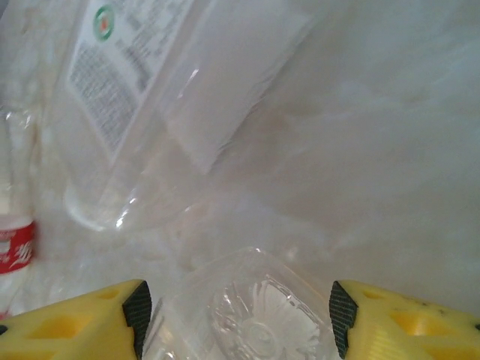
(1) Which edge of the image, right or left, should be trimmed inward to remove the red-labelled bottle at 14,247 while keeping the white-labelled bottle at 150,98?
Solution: left
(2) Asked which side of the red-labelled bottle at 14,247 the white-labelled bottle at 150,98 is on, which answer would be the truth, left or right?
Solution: right
